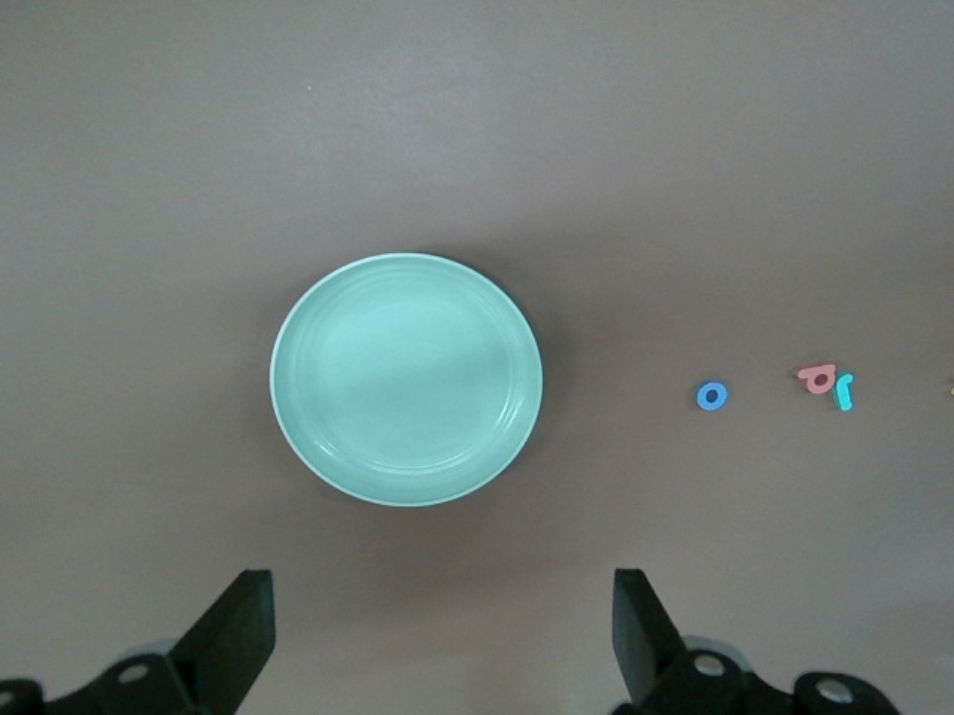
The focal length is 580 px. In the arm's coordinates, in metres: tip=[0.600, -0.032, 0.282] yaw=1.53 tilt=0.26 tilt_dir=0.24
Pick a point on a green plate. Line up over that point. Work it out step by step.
Green plate: pixel (406, 380)
Going straight down, the gripper lands at: (438, 322)
Error right in the image: about -0.027 m
Error up in the image: about -0.045 m
Image right, in the arm's axes = (cos(yaw), sin(yaw)) = (cos(1.53), sin(1.53)) = (0.041, 0.999)
Image up, in the arm's axes = (-sin(yaw), cos(yaw)) = (-0.999, 0.041)
Move = error right * image right + error up * image up = -0.027 * (0.041, 0.999) + (-0.045) * (-0.999, 0.041) = (0.044, -0.029) m
New position = tip + move = (0.600, -0.032) + (0.044, -0.029) = (0.644, -0.061) m
Distance to move = sqrt(0.044^2 + (-0.029)^2) = 0.053 m
Lined up to begin with (within 0.02 m)? 0.053 >= 0.02, so no
